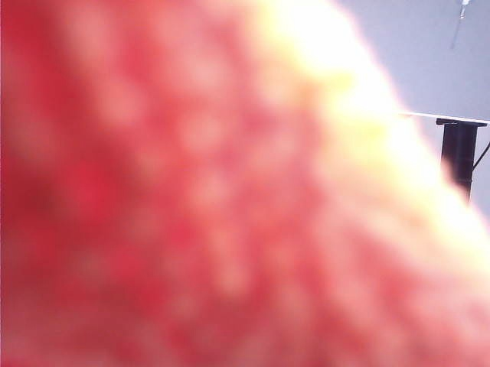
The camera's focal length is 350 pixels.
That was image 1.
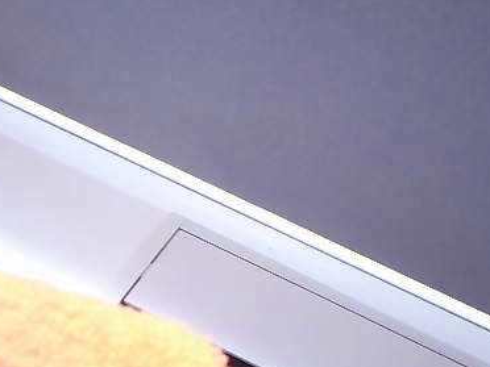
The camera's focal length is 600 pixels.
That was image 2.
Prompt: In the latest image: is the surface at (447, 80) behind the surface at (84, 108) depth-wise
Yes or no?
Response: no

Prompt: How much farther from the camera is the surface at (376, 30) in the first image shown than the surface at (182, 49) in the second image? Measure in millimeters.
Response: 63 millimeters

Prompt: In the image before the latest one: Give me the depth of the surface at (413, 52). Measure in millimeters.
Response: about 468 millimeters

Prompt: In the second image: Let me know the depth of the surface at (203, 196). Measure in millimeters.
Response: about 478 millimeters

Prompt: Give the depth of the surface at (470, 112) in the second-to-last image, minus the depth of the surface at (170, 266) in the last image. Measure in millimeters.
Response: 70 millimeters

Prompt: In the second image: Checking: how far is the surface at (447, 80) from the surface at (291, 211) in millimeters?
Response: about 154 millimeters

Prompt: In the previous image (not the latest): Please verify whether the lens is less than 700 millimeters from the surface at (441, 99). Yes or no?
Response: yes

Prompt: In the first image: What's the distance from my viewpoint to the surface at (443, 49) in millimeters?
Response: about 457 millimeters

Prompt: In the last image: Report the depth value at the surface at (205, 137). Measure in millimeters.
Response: about 437 millimeters

